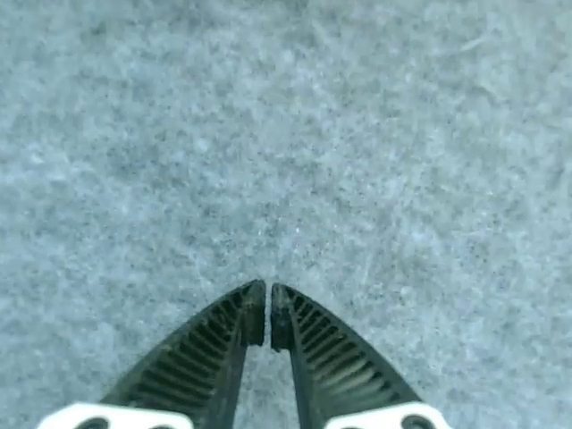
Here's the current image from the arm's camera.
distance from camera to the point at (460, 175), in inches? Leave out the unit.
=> 5.6
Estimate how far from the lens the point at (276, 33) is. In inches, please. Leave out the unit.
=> 5.8
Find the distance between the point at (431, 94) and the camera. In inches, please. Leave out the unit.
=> 5.8
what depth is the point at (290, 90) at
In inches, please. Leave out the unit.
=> 5.7
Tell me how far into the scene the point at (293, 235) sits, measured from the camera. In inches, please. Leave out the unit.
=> 5.4
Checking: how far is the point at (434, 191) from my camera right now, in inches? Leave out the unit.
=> 5.6
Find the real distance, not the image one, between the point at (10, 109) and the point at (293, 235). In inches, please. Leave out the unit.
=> 4.3
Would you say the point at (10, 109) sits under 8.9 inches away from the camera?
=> yep
